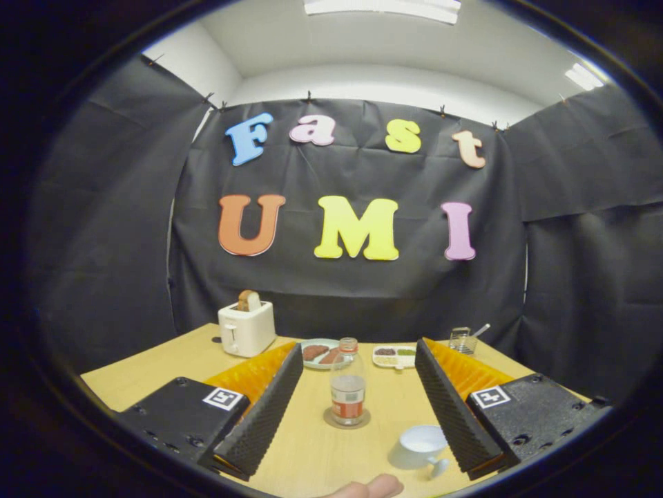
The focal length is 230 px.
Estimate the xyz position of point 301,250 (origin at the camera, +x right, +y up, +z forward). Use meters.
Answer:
(-0.103, -0.006, 0.766)

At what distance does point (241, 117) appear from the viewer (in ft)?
2.572

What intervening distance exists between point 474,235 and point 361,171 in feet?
1.621

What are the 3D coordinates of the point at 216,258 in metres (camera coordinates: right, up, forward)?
(-0.438, -0.036, 0.780)

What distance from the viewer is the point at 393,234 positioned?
0.746m

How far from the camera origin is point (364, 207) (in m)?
0.756

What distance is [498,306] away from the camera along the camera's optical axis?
70.1 cm

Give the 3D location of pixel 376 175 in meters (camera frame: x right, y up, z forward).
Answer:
(0.151, 0.301, 0.753)

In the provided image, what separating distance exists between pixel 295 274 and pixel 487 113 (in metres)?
1.257

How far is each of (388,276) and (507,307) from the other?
0.551 m

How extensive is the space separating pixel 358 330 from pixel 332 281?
0.721 ft

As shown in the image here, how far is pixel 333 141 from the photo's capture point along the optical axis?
76.6cm

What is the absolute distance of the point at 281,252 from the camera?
2.523 feet

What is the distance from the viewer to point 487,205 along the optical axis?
71.5cm

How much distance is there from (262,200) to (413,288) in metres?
0.635

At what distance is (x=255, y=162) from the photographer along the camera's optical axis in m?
0.780

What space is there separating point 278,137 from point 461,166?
0.730 m

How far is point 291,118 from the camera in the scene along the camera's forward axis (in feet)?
2.552
